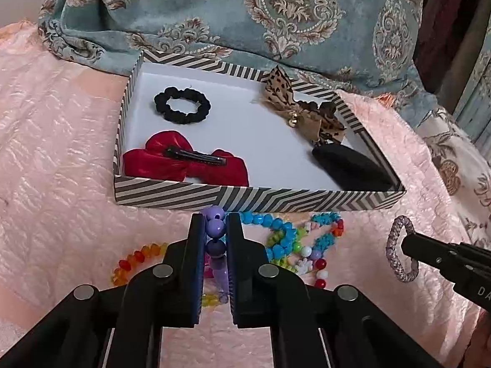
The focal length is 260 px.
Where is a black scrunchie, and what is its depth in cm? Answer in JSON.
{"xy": [190, 94], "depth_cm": 31.2}
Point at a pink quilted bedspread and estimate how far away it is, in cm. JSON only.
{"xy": [28, 166], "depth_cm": 17.7}
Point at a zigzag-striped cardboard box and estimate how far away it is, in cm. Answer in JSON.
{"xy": [134, 192], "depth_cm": 17.8}
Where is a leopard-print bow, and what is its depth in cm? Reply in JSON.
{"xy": [317, 122], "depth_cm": 31.7}
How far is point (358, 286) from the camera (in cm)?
18.1
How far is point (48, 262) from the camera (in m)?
0.14
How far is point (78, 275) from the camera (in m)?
0.14
